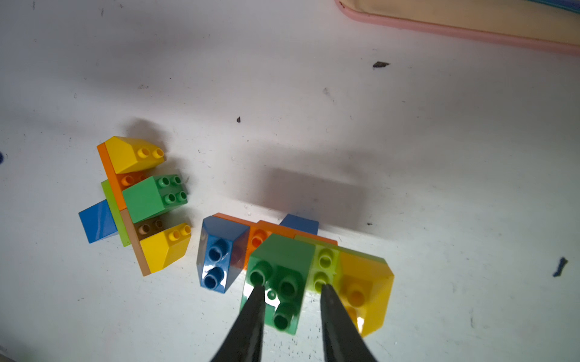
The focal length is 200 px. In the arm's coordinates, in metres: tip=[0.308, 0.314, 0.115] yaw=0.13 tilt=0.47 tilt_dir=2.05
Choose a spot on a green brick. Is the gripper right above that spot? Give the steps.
Green brick: pixel (282, 266)
Where the gripper would land: (291, 294)
Offset right in the picture ~ -0.005 m
Offset up in the picture ~ 0.012 m
Picture right, in the arm's axes = (cos(yaw), sin(yaw)) = (cos(0.13), sin(0.13)) = (0.992, 0.130)
Picture up, in the arm's axes = (-sin(yaw), cos(yaw)) = (-0.130, 0.992)
Move = offset right * picture right + offset up * picture up = -0.005 * (0.992, 0.130) + 0.012 * (-0.130, 0.992) = (-0.007, 0.011) m
Goal = tip + move = (0.308, 0.314) + (-0.007, 0.011) = (0.301, 0.325) m
Distance to move = sqrt((-0.007)**2 + 0.011**2) = 0.013 m
Lined up (within 0.02 m)? 0.013 < 0.02, so yes
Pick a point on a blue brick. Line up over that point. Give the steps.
Blue brick: pixel (220, 250)
Where the gripper would land: (291, 294)
Offset right in the picture ~ -0.045 m
Offset up in the picture ~ 0.011 m
Picture right, in the arm's axes = (cos(yaw), sin(yaw)) = (cos(0.13), sin(0.13)) = (0.992, 0.130)
Picture up, in the arm's axes = (-sin(yaw), cos(yaw)) = (-0.130, 0.992)
Move = offset right * picture right + offset up * picture up = -0.045 * (0.992, 0.130) + 0.011 * (-0.130, 0.992) = (-0.046, 0.005) m
Goal = tip + move = (0.308, 0.314) + (-0.046, 0.005) = (0.262, 0.319) m
Distance to move = sqrt((-0.046)**2 + 0.005**2) = 0.046 m
Lined up before the move (within 0.02 m)? 0.046 >= 0.02, so no
